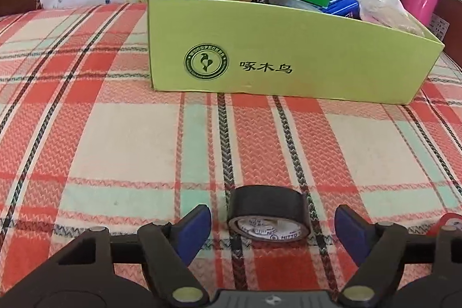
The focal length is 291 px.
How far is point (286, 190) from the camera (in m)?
0.15
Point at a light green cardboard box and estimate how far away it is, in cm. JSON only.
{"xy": [288, 51], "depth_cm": 23.1}
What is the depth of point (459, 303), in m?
0.05
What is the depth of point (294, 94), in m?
0.27
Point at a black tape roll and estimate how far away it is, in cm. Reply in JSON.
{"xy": [268, 214], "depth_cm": 13.7}
